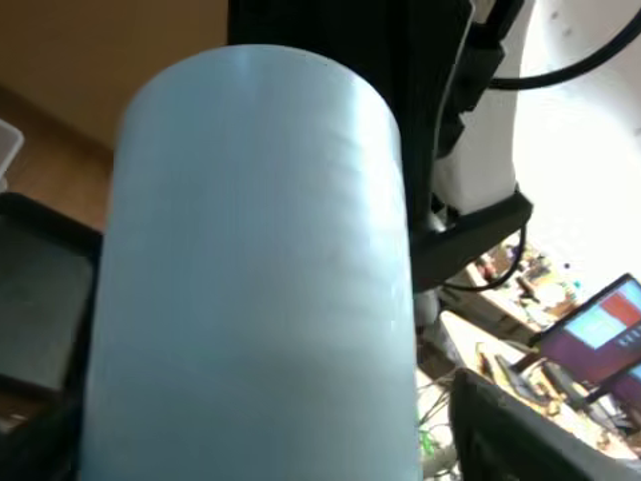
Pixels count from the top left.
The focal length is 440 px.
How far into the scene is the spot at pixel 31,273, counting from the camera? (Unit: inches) 21.4 inches
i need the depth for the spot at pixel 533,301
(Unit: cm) 338.9 centimeters
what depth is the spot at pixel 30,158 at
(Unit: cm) 68.4 centimeters
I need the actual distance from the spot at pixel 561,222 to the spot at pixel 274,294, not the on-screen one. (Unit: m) 3.556 meters
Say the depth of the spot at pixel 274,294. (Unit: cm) 6.8 centimeters
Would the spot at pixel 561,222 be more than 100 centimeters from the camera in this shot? yes
